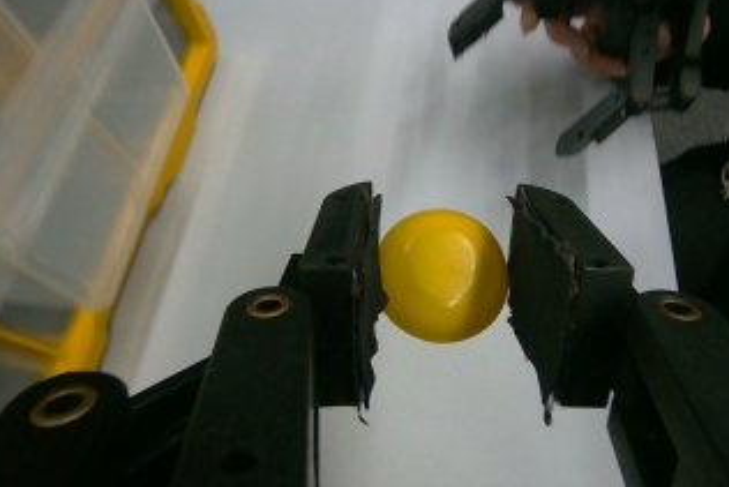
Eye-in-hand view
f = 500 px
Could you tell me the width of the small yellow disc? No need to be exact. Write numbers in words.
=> twenty-three millimetres
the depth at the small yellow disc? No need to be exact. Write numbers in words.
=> eighty-nine millimetres
